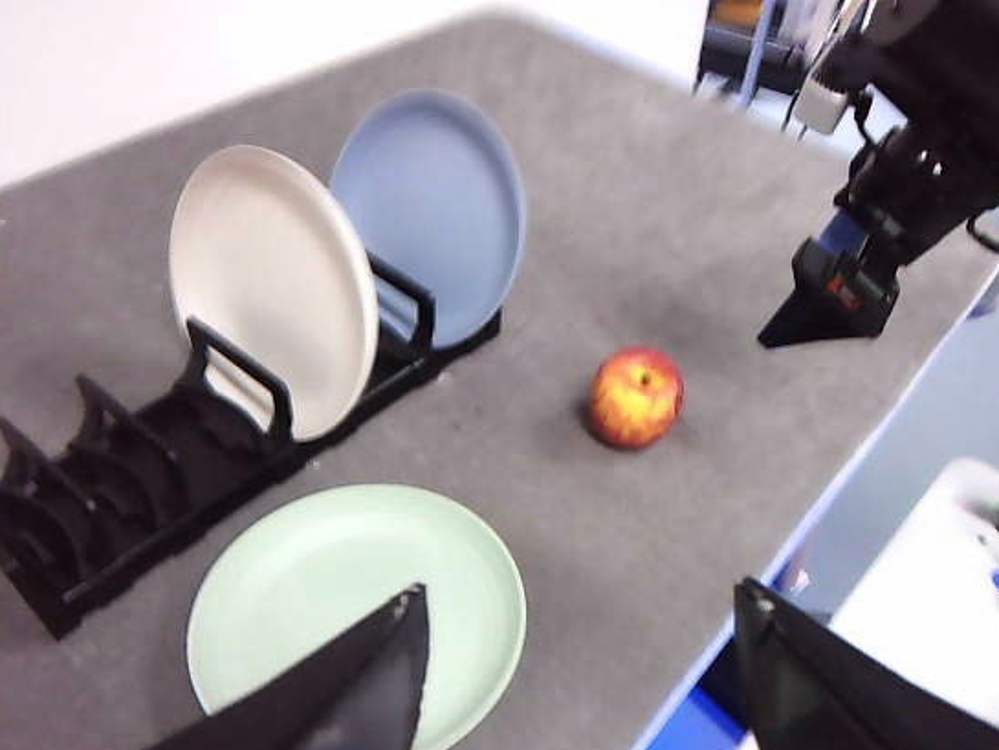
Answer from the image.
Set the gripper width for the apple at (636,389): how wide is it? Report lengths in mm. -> About 70 mm, judging by the image.
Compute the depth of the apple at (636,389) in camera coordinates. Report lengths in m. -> 0.627 m.
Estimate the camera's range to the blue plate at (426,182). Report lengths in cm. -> That's 68.3 cm.
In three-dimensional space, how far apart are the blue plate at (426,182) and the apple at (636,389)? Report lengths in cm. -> Roughly 24.9 cm.
